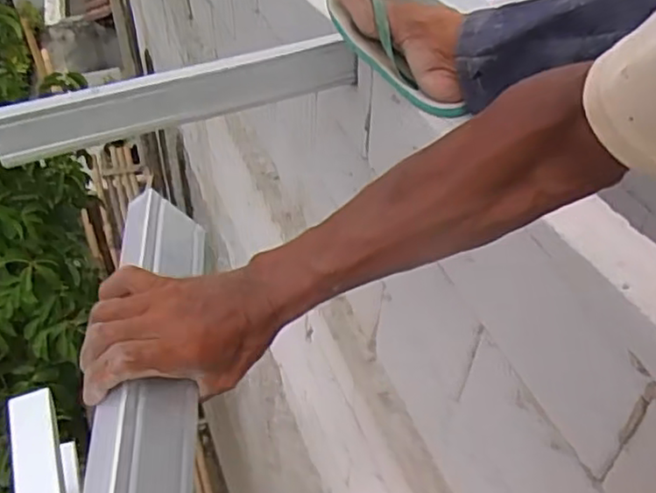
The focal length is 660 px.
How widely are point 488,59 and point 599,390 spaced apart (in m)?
0.38

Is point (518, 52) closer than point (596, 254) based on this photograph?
No

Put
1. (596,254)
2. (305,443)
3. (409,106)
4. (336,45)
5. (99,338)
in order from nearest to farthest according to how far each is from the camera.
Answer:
(99,338)
(596,254)
(409,106)
(336,45)
(305,443)

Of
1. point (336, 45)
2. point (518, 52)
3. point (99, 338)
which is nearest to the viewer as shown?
point (99, 338)

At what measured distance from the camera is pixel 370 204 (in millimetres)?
466

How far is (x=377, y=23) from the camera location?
89.4 centimetres

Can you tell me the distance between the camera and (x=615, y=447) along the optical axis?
69.4 centimetres

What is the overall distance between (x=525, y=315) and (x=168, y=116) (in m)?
0.57

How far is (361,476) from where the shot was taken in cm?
173.9

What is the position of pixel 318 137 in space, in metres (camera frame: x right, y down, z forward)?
(-0.019, -0.210, 1.272)

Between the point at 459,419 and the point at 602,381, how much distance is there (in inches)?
14.76

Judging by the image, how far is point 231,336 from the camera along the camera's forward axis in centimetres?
48.7

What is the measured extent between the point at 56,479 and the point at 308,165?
3.146 ft

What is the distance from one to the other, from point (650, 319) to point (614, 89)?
315 mm

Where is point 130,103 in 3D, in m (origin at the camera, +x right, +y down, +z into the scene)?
(-0.287, -0.207, 0.935)

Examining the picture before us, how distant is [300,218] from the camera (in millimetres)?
1554

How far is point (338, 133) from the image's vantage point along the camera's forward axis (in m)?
1.19

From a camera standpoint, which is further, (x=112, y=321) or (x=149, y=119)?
(x=149, y=119)

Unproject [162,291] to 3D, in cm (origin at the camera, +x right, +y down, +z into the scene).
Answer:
(-12.5, 3.4, 49.0)

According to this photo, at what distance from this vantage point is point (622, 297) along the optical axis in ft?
2.00

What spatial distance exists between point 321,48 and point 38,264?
2.13 metres

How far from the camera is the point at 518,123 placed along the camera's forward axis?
0.40 metres

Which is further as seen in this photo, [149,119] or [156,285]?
[149,119]
